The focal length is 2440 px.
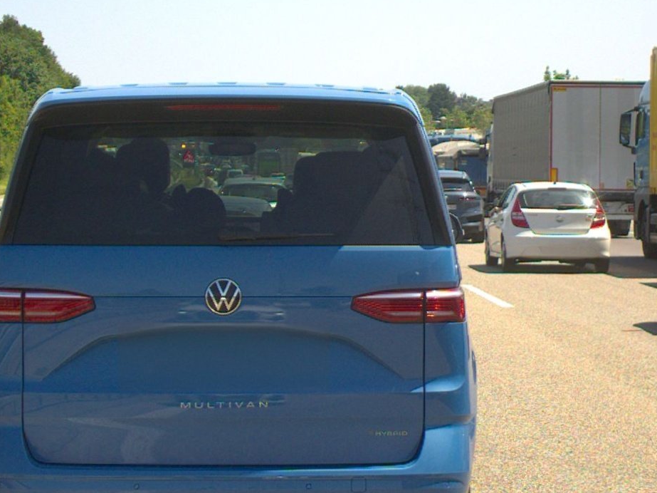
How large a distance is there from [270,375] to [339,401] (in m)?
0.28

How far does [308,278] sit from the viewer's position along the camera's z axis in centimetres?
877

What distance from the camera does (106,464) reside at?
28.8 feet

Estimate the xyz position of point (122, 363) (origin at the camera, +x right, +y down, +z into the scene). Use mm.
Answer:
(-742, 421, 8808)

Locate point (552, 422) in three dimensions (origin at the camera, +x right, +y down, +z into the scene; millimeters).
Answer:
(1412, 1095, 15378)

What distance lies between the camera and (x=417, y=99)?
31.1ft

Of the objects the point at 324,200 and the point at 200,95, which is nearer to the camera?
the point at 324,200

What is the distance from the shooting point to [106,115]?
8823mm

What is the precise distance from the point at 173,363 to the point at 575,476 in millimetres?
4329

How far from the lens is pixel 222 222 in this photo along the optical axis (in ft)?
30.0

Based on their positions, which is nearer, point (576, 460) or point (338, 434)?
point (338, 434)

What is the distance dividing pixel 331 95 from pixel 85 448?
64.9 inches

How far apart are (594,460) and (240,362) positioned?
4.92 meters

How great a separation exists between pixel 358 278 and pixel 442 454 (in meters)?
0.70

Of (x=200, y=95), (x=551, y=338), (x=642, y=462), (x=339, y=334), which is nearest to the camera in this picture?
(x=339, y=334)

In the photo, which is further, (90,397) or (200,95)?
(200,95)

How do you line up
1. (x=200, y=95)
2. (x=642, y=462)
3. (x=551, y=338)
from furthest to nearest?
(x=551, y=338) → (x=642, y=462) → (x=200, y=95)

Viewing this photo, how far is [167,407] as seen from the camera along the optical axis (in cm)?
875

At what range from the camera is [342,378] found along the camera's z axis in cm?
883

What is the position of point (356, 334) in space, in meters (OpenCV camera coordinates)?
(0.10, 0.31, 8.75)

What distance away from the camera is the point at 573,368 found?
1944 cm

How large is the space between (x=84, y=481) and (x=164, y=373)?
1.77 feet

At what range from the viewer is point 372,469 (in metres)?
8.78
